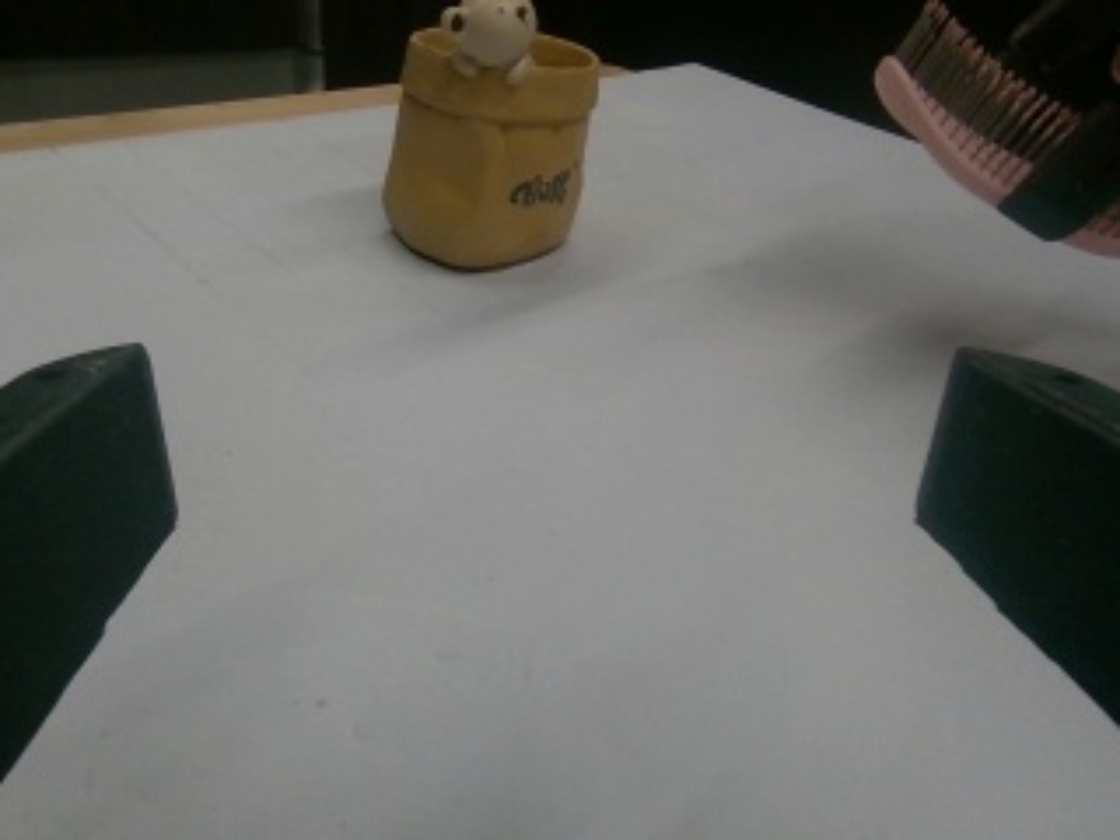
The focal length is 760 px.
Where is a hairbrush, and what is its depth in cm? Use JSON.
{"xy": [1097, 173], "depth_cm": 22.9}
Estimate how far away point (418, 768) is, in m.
0.145
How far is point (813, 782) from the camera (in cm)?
15.3
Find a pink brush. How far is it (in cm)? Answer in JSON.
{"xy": [988, 124], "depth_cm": 24.4}
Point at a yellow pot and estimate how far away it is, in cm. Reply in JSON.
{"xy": [484, 180], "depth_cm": 28.7}
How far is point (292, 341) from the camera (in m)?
0.254
